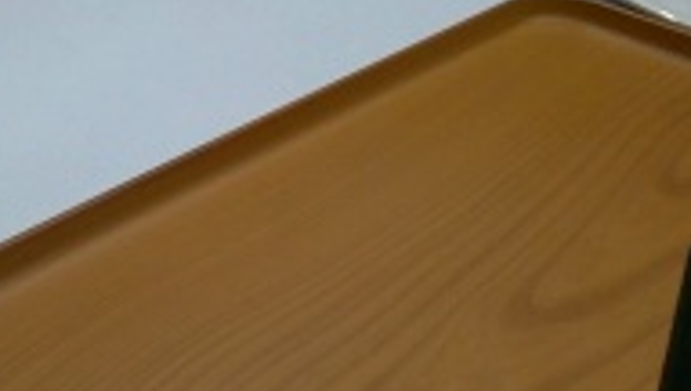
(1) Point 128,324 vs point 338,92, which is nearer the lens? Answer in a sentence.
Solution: For point 128,324 versus point 338,92, closer to the camera is point 128,324.
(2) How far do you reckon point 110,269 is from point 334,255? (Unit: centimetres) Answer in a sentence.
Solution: The direct distance between point 110,269 and point 334,255 works out to 7.4 centimetres.
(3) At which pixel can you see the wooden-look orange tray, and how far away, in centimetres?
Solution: 443,338, 24.1 centimetres
